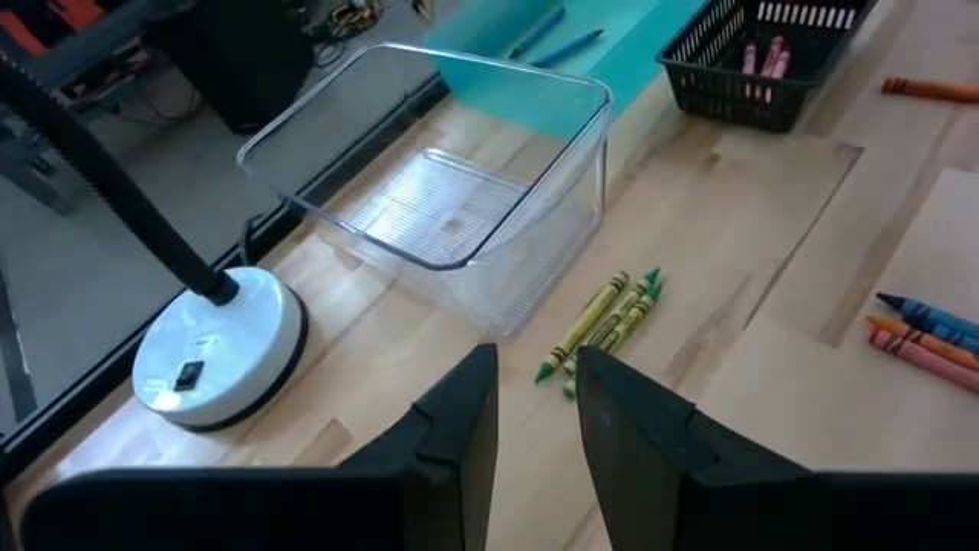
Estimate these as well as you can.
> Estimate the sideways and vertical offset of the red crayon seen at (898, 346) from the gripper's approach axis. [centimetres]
The in-plane displacement from the gripper axis to the red crayon seen at (898, 346) amounts to 19.7 centimetres to the right and 6.3 centimetres down.
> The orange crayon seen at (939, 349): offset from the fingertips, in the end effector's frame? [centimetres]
Using the gripper's own axes, the move from the fingertips to the orange crayon seen at (939, 349) is 21.3 centimetres to the right, 6.1 centimetres down and 12.3 centimetres forward.
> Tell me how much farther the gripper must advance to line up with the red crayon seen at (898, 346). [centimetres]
It's 12.9 centimetres.
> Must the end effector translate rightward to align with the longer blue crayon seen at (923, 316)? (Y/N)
Y
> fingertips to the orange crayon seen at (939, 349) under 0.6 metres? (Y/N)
Y
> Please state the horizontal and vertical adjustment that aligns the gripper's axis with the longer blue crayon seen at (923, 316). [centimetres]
The gripper should go 21.4 centimetres to the right and 5.0 centimetres down.
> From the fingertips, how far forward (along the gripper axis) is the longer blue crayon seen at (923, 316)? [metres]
About 0.139 metres, forward only.
